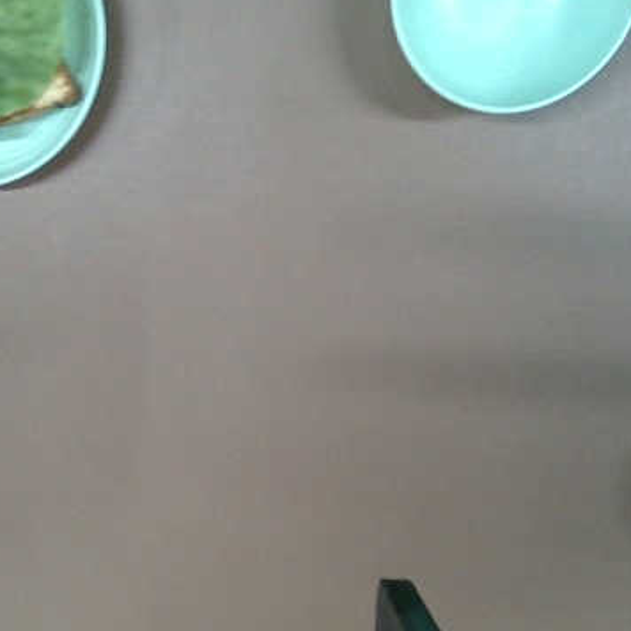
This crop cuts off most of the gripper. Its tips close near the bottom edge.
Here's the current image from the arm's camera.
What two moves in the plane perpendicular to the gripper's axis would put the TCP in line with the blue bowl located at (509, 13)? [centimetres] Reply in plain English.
The sideways and vertical offset from the gripper's axis to the blue bowl located at (509, 13) is 18.9 centimetres to the right and 25.0 centimetres up.

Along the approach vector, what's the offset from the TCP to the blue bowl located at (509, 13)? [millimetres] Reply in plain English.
Along the gripper's pointing direction, the blue bowl located at (509, 13) lies ahead of the fingertips by 277 millimetres.

